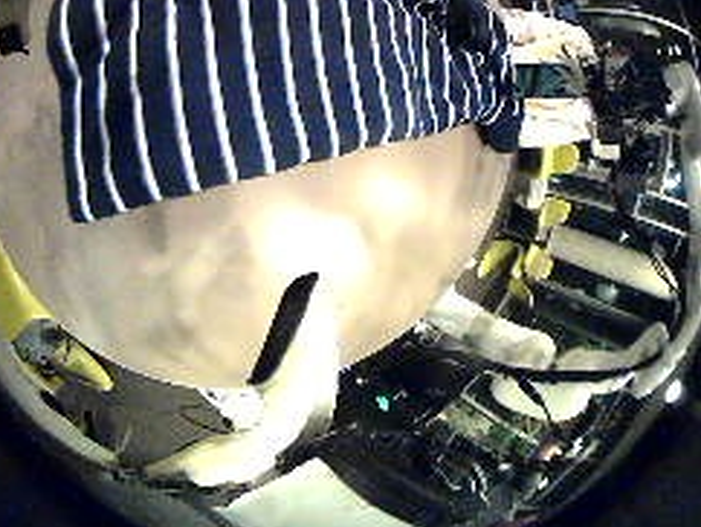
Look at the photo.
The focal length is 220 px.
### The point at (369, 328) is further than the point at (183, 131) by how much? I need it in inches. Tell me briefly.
Roughly 9.4 inches farther from the camera.

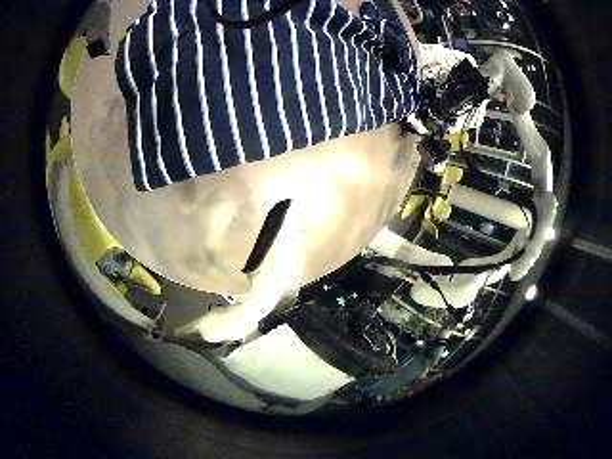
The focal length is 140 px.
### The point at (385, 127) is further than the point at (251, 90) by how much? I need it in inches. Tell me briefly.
Roughly 5.7 inches farther from the camera.

